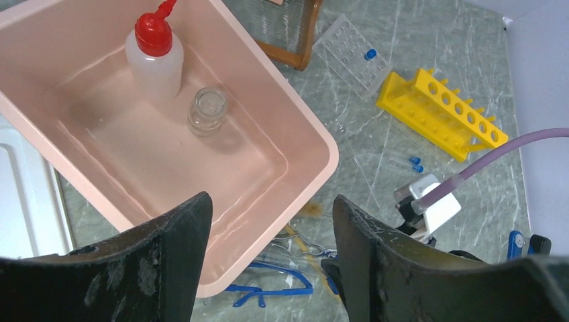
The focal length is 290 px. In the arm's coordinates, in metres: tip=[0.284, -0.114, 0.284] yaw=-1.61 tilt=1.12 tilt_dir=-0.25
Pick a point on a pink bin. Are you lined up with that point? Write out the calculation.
Pink bin: pixel (117, 142)
Where the gripper would land if lowered straight down: (202, 209)
Offset right in the picture ≈ -0.112 m
Offset up in the picture ≈ 0.083 m
Picture right, in the arm's axes = (cos(yaw), sin(yaw)) = (cos(-1.61), sin(-1.61)) = (-0.039, -0.999)
Picture up, in the arm's axes = (-sin(yaw), cos(yaw)) = (0.999, -0.039)
Move = offset right * picture right + offset up * picture up = -0.112 * (-0.039, -0.999) + 0.083 * (0.999, -0.039) = (0.087, 0.109) m
New position = tip + move = (0.284, -0.114) + (0.087, 0.109) = (0.371, -0.005) m
Length of the move = sqrt(0.087^2 + 0.109^2) = 0.139 m
Lined up (within 0.02 m)? 0.139 >= 0.02, so no
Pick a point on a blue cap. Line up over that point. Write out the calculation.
Blue cap: pixel (372, 53)
Where the gripper would land if lowered straight down: (202, 209)
Offset right in the picture ≈ 0.227 m
Offset up in the picture ≈ 0.238 m
Picture right, in the arm's axes = (cos(yaw), sin(yaw)) = (cos(-1.61), sin(-1.61)) = (-0.039, -0.999)
Picture up, in the arm's axes = (-sin(yaw), cos(yaw)) = (0.999, -0.039)
Move = offset right * picture right + offset up * picture up = 0.227 * (-0.039, -0.999) + 0.238 * (0.999, -0.039) = (0.229, -0.236) m
New position = tip + move = (0.284, -0.114) + (0.229, -0.236) = (0.513, -0.350) m
Length of the move = sqrt(0.229^2 + (-0.236)^2) = 0.329 m
Already lined up (within 0.02 m)? 0.329 >= 0.02, so no
